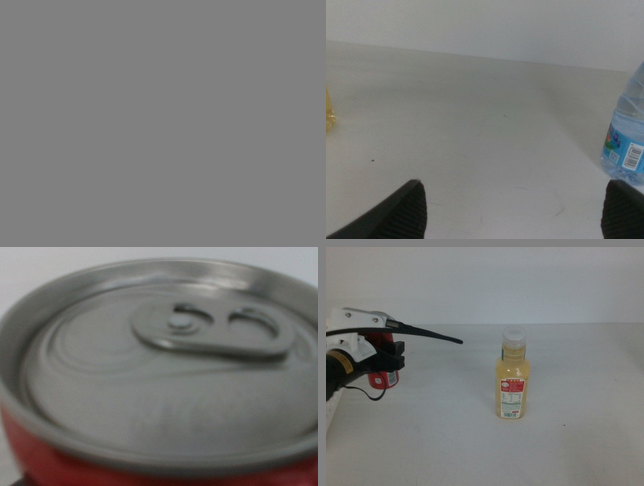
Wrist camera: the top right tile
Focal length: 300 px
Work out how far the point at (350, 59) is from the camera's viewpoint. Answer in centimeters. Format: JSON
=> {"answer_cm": 56.9}
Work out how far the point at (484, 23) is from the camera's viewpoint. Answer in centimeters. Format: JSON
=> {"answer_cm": 58.5}
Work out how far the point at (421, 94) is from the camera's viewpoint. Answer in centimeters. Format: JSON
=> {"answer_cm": 48.0}
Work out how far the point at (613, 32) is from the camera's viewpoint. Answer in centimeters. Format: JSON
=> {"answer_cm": 56.7}
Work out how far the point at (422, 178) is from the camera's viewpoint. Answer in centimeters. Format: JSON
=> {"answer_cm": 32.8}
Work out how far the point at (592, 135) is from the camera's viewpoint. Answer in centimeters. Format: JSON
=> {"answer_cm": 41.2}
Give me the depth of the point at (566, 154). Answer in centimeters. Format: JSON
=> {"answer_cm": 37.5}
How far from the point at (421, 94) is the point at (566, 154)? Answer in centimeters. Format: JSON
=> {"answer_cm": 24.4}
